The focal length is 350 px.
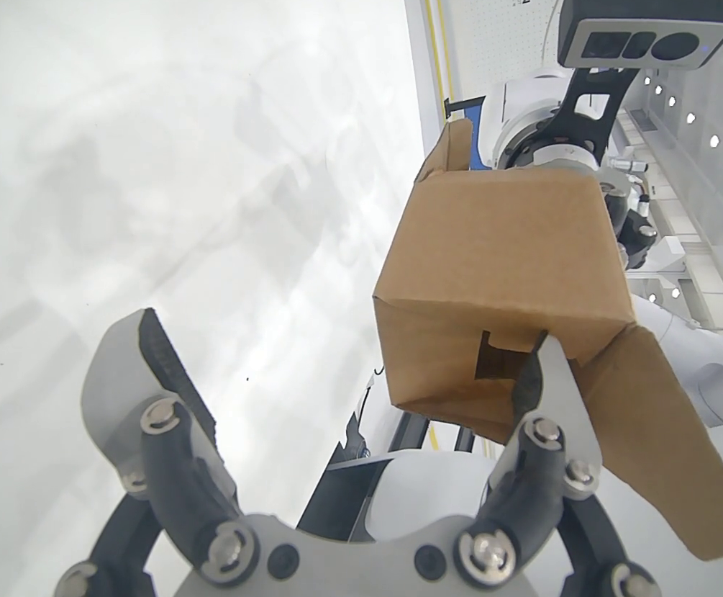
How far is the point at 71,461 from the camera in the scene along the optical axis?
0.549 ft

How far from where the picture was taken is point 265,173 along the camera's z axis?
11.73 inches

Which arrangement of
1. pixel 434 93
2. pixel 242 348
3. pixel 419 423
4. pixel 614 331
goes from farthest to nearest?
pixel 434 93
pixel 419 423
pixel 242 348
pixel 614 331

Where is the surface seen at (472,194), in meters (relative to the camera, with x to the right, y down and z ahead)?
(0.049, -0.046, 0.155)

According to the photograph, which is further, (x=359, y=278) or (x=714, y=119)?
(x=714, y=119)

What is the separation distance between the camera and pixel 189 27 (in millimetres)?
227

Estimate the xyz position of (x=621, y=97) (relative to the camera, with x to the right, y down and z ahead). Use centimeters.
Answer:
(15.9, -12.3, 20.6)

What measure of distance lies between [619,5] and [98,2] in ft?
0.83

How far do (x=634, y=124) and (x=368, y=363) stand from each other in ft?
23.80

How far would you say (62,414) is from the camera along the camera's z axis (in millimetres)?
165

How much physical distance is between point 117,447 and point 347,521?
2.242 feet

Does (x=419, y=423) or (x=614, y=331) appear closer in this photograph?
(x=614, y=331)

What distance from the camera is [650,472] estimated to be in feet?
0.32

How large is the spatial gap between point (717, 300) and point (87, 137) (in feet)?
19.43

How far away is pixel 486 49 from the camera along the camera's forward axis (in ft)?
8.26

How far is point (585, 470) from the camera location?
0.248 ft

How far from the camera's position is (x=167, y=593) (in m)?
0.21

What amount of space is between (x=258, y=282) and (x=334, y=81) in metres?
0.25

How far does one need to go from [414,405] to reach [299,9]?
371 mm

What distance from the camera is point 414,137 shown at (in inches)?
24.64

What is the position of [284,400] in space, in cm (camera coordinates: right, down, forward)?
(-7.6, 10.0, 33.2)

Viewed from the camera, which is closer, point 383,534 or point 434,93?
point 383,534

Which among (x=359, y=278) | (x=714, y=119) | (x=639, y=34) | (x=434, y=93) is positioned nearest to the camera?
(x=639, y=34)
